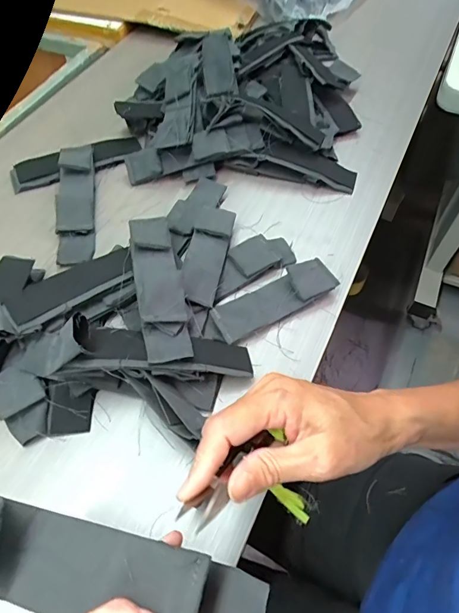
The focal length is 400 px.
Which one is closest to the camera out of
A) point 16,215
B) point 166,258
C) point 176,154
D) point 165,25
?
point 166,258

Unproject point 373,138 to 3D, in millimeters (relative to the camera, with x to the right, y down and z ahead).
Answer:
(224, -261, 628)

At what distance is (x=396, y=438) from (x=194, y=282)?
276 mm

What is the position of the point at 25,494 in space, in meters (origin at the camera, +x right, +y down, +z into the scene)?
(-0.189, 0.173, 0.374)

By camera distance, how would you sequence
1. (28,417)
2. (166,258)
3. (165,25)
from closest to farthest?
(28,417) < (166,258) < (165,25)

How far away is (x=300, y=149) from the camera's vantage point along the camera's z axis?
0.571 metres

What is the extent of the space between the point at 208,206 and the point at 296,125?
0.583 ft

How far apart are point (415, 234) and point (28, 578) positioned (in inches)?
51.52

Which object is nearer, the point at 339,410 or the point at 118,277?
the point at 339,410

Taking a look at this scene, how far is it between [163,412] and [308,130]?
44.4 centimetres

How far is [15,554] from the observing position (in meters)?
0.230

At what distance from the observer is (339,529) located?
40.9 cm

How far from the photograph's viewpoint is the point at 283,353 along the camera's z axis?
44.4cm

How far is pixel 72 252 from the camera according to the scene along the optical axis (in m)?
0.520

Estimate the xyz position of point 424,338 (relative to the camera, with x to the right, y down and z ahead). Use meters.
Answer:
(0.601, 0.100, 1.245)

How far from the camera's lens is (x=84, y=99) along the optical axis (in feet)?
2.718

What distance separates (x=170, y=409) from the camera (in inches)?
14.32

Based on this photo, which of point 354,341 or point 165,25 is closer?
point 165,25

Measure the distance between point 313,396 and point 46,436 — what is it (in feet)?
0.952

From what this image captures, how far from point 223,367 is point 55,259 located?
26.8 cm

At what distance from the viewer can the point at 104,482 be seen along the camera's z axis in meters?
0.384

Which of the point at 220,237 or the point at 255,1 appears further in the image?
the point at 255,1

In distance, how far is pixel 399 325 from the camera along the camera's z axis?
1297 millimetres
